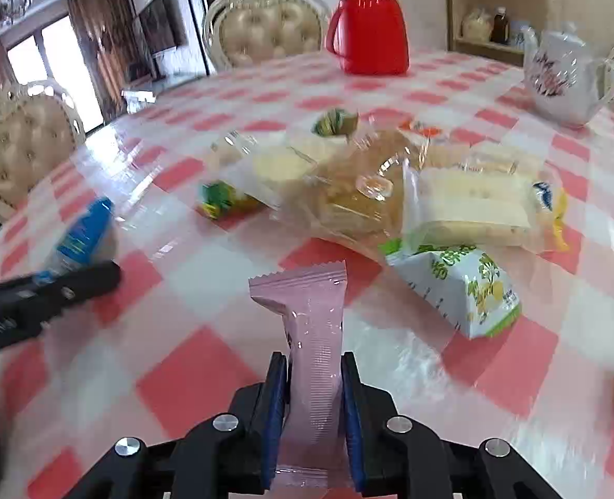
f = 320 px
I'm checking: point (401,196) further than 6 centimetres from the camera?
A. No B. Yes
B. Yes
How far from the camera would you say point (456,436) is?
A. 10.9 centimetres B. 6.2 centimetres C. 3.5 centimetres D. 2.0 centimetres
A. 10.9 centimetres
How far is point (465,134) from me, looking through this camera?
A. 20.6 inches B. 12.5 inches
B. 12.5 inches
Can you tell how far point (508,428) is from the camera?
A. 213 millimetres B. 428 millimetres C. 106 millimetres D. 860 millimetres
C. 106 millimetres
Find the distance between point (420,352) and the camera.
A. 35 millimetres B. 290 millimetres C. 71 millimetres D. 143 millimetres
D. 143 millimetres
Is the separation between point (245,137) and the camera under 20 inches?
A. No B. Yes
B. Yes
